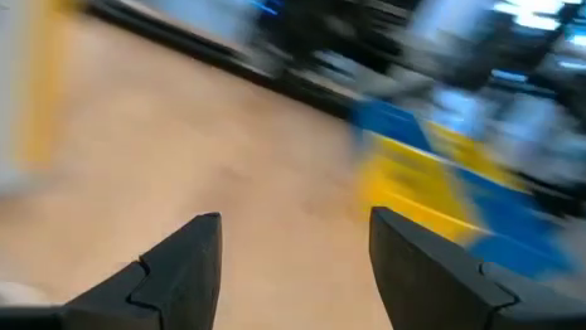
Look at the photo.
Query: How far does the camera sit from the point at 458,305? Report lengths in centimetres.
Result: 7 cm from the camera.
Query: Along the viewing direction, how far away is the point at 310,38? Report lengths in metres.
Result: I'd say 0.68 m.
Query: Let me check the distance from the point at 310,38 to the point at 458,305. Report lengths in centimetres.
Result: About 65 cm, straight-line.
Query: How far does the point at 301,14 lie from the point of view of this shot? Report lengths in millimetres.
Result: Looks like 654 mm.
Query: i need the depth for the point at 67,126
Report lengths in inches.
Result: 15 in from the camera.
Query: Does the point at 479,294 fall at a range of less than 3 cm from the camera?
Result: No.
